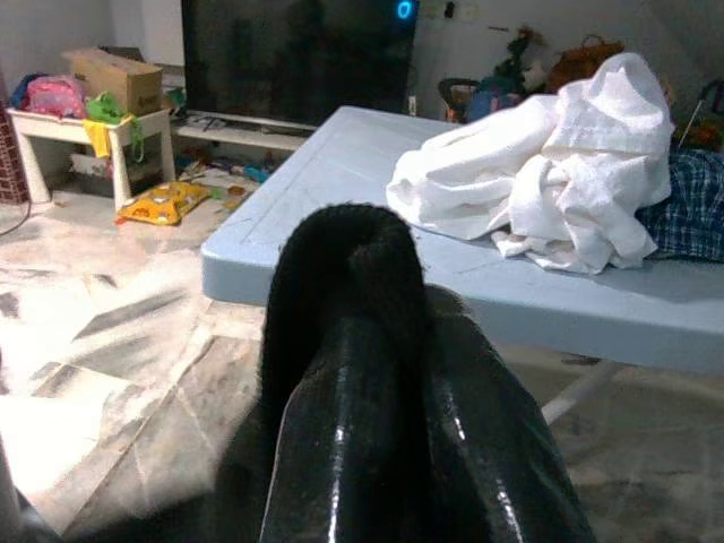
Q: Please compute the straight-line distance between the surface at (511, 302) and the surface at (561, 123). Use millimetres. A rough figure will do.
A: 185mm
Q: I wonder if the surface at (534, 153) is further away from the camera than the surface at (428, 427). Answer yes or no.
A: yes
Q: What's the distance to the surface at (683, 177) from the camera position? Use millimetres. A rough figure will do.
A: 451mm
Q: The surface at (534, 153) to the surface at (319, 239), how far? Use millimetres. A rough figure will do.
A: 404mm
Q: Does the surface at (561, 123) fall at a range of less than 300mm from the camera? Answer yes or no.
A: no
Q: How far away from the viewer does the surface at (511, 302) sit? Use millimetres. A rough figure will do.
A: 363mm
